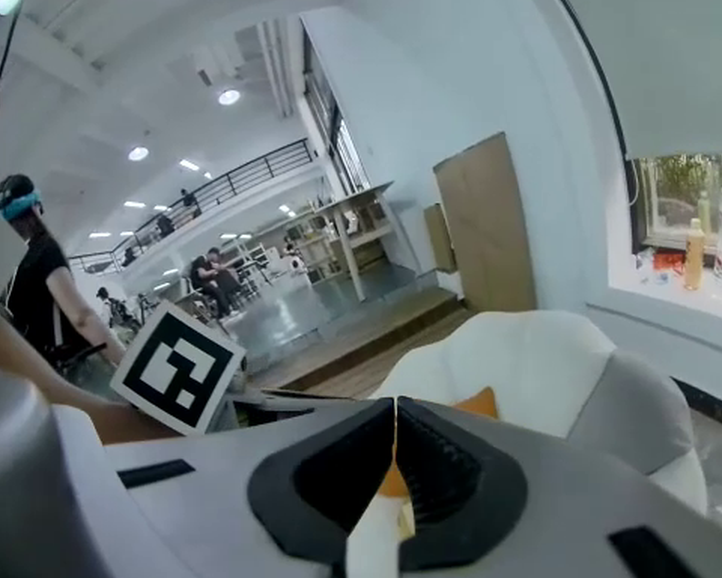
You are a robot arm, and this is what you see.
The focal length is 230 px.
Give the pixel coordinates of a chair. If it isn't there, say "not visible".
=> (x=549, y=343)
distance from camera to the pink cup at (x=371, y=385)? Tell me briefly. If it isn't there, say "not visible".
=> not visible
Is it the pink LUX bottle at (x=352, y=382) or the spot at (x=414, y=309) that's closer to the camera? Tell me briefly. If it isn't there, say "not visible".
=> not visible
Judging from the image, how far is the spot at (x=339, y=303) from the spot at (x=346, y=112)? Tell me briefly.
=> Estimated: 2.21 metres.
